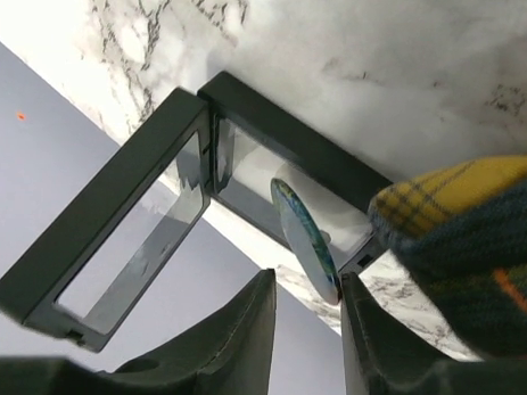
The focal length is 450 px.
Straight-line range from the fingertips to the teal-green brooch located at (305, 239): 0.6 inches.
